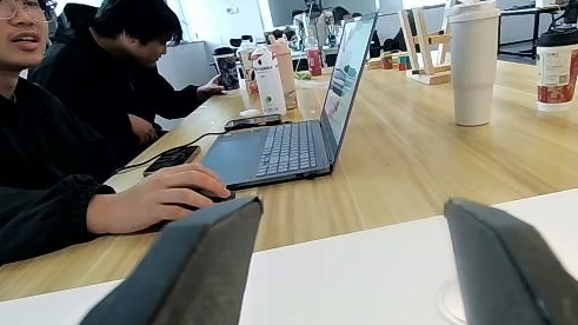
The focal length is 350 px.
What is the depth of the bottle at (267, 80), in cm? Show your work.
True span ≈ 16.6 cm
Edges: (261, 45), (274, 113)
Span in pixels = sqrt((274 - 261)^2 + (113 - 45)^2) = 69 px
Depth = focal length * true span / span in pixels = 350 * 16.6 / 69 = 84.2 cm
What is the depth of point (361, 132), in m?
0.679
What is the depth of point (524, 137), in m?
0.549
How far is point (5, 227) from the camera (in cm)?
41.6
